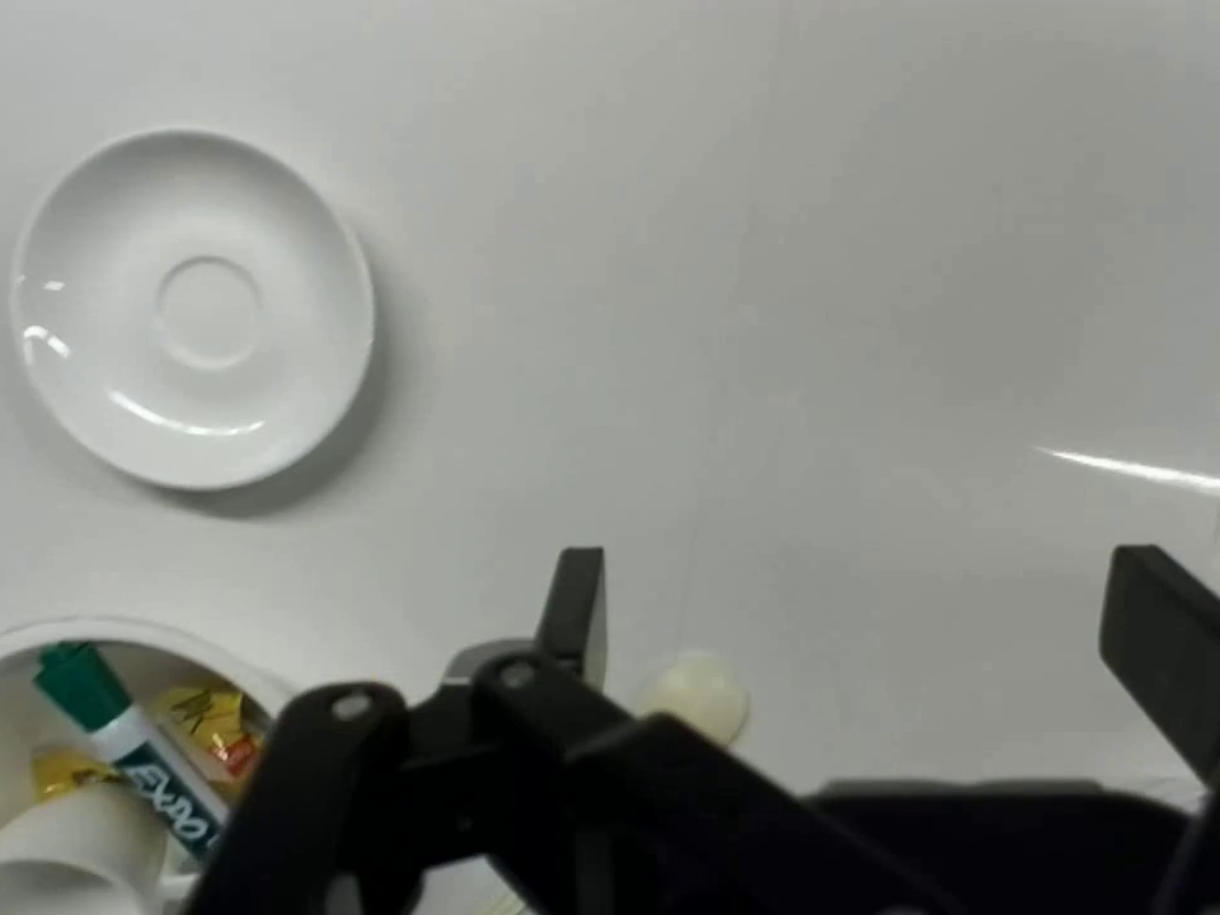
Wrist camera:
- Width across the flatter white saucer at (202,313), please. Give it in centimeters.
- Around 11.9 cm
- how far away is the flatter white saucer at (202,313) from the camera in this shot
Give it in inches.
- Around 13.2 in
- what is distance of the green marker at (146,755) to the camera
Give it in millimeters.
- Around 315 mm
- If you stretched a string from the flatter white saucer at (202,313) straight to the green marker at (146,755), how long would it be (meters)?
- Around 0.155 m
